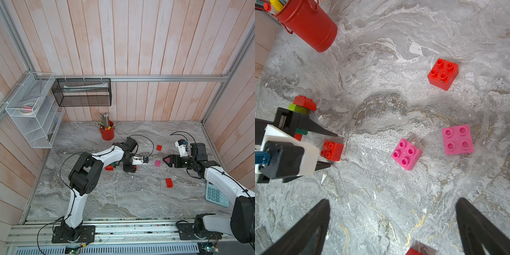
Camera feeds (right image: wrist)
How far is it from the pink brick located at (x=406, y=153) over to the surface at (x=349, y=205) in centimeters?
14.0 centimetres
How far into the scene is the pink brick located at (x=406, y=153), counting from the camera in centimeters?
20.2 centimetres
What's the z-distance of the surface at (x=362, y=70) from the camera in centimeters?
32.2 centimetres
Tell me how far into the scene the surface at (x=457, y=189) sits, measured from the camera. [centimeters]
17.5 centimetres
Which has more distance from the camera: the surface at (x=349, y=205) or the surface at (x=449, y=224)?
The surface at (x=349, y=205)
Which is at less depth: the surface at (x=366, y=148) or the surface at (x=461, y=71)?
The surface at (x=461, y=71)
